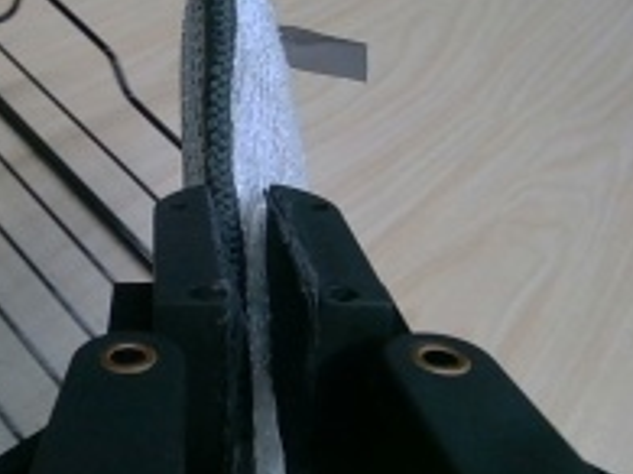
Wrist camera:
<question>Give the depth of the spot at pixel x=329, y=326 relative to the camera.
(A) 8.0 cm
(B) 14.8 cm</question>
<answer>A</answer>
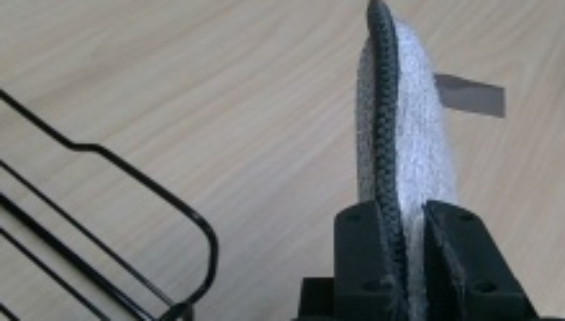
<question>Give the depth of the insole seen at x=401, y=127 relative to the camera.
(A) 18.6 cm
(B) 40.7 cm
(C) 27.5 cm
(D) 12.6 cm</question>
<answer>D</answer>
